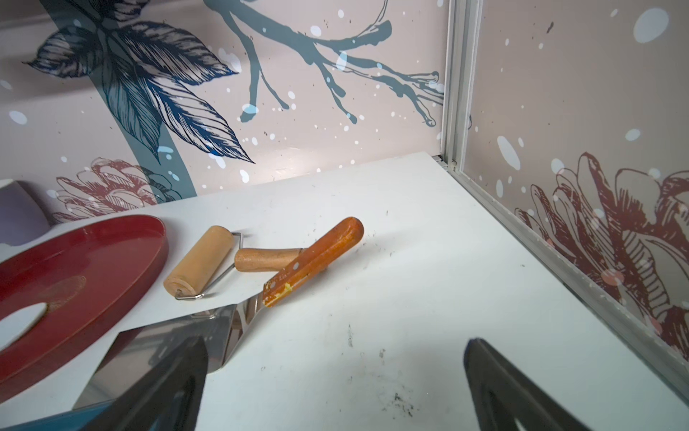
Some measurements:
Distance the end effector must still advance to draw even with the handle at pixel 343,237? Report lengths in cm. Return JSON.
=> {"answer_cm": 11.5}
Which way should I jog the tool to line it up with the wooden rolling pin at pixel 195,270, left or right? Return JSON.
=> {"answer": "left"}
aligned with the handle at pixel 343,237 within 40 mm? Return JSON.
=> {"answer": true}
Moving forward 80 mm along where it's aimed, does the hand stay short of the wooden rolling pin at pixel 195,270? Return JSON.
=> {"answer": true}
